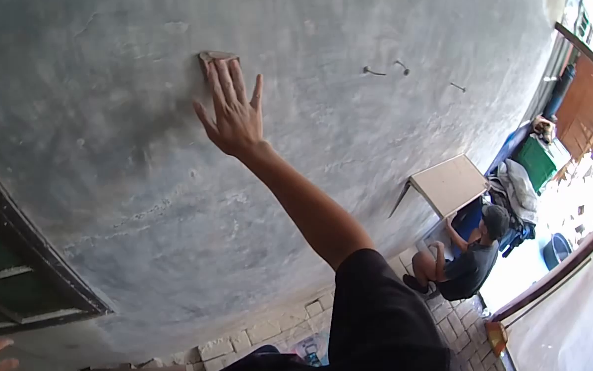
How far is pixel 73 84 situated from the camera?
1.150ft

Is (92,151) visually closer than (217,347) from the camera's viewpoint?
Yes

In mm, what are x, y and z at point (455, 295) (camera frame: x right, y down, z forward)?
(1192, 761, 1884)

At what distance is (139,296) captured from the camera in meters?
0.913

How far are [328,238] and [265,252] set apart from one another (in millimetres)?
671

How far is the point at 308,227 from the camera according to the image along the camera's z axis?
472 millimetres

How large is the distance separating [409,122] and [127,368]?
6.058 feet

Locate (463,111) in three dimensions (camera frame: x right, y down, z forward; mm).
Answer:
(708, -291, 1100)

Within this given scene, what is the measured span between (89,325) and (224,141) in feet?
3.438

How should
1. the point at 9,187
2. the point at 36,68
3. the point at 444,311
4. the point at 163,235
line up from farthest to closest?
the point at 444,311, the point at 163,235, the point at 9,187, the point at 36,68

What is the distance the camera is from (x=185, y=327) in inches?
51.50

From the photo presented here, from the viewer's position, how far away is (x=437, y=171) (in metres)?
1.340

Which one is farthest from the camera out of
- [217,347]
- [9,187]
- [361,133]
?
[217,347]

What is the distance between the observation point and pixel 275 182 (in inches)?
19.13

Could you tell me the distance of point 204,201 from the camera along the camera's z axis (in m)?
0.713

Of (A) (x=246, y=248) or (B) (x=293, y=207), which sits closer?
(B) (x=293, y=207)

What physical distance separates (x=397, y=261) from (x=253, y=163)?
211.7cm

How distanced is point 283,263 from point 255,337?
2.839 ft

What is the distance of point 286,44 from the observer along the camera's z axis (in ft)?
1.668

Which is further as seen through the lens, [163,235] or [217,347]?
[217,347]

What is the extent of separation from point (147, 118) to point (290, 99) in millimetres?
286

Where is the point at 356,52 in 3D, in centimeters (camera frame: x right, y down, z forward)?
(14.1, -27.9, 60.2)

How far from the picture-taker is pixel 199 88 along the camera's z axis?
0.489m
